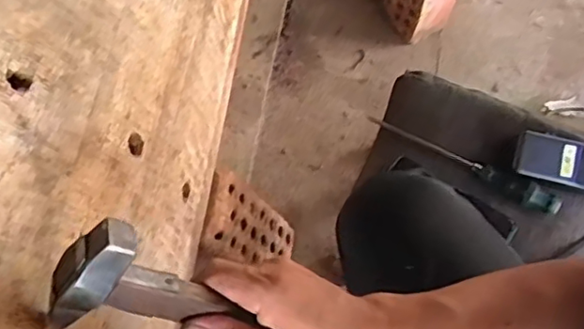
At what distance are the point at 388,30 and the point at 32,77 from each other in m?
0.867

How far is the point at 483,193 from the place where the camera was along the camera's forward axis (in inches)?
28.76

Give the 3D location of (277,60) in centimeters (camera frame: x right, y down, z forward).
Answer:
(-2.7, -19.1, 111.4)

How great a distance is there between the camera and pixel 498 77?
3.686ft

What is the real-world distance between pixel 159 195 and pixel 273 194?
0.561m

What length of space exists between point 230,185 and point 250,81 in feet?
1.202

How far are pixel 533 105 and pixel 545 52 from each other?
11.7cm

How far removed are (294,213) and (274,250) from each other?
5.40 inches

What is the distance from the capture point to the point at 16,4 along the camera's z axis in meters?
0.382

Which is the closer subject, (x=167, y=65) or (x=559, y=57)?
(x=167, y=65)

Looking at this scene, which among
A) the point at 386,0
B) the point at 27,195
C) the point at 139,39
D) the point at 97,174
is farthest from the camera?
the point at 386,0

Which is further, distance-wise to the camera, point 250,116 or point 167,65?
point 250,116

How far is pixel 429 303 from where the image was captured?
1.351ft

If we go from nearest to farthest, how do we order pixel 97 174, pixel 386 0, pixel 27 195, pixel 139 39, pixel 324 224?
1. pixel 27 195
2. pixel 97 174
3. pixel 139 39
4. pixel 324 224
5. pixel 386 0

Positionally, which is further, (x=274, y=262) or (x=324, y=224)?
(x=324, y=224)

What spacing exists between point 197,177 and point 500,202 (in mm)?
381

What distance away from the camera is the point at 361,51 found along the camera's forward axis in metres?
1.124

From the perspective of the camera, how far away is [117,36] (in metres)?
0.441

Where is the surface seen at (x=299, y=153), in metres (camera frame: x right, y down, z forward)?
(0.012, -0.019, 1.050)

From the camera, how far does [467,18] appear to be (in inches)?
45.44

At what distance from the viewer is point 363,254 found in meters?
0.546

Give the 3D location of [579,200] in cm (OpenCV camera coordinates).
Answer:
(34.8, 4.4, 73.0)

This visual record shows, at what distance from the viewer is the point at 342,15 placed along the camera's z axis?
1152 millimetres
